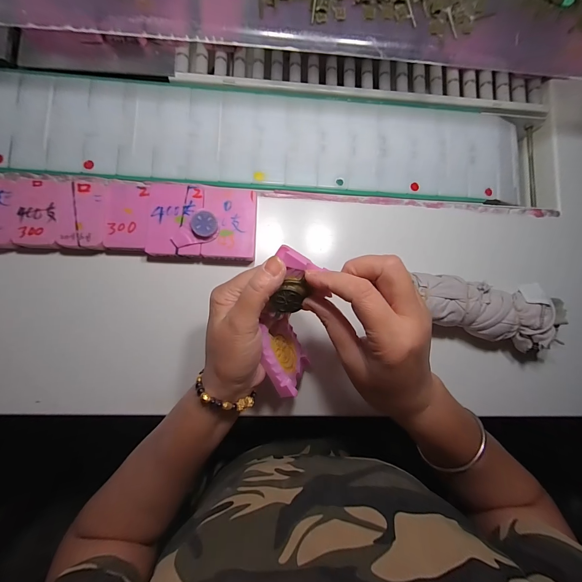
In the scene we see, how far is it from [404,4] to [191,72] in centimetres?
24.4

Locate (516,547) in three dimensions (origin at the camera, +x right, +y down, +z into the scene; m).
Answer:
(0.181, 0.206, 0.230)

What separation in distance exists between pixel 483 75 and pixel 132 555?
665 millimetres

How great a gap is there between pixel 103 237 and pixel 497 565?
430mm

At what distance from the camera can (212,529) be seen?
0.220m

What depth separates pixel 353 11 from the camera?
0.861ft

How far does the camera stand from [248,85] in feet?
1.164

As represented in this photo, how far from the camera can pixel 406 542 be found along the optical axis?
8.03 inches

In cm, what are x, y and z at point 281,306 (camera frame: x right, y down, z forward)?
(-0.8, 1.3, 24.1)

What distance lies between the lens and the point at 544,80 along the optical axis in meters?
0.395

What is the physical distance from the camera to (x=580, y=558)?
0.223 m

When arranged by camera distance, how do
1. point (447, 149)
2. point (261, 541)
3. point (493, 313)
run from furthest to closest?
point (447, 149), point (493, 313), point (261, 541)

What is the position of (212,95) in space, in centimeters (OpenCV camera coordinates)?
(-9.4, -23.4, 34.4)

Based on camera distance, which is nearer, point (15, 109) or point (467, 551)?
point (467, 551)

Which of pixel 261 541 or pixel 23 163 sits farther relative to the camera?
pixel 23 163

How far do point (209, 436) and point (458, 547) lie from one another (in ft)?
0.664

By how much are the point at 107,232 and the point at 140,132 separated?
0.125m

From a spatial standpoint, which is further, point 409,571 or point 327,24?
point 327,24

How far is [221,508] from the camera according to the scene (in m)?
0.236

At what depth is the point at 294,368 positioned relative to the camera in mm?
289

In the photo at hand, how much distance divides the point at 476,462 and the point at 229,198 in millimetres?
352

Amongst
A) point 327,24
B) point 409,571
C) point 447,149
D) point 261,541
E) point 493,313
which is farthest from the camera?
point 447,149

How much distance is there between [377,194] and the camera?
13.95 inches
